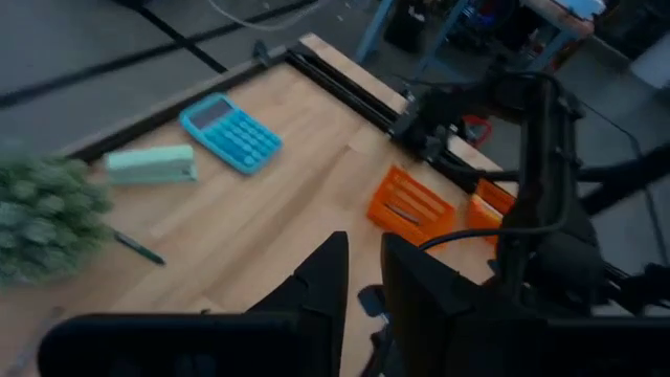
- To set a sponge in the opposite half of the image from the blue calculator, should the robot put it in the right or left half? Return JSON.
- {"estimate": "right"}
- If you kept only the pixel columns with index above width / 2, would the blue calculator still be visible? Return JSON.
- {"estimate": "no"}
